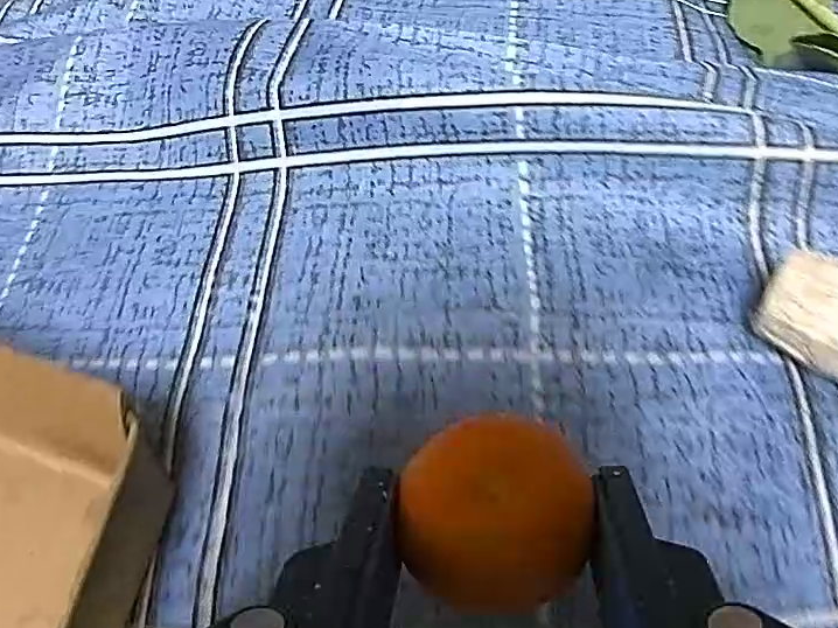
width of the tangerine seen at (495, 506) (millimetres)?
31 mm

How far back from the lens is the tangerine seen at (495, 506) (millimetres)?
105 mm

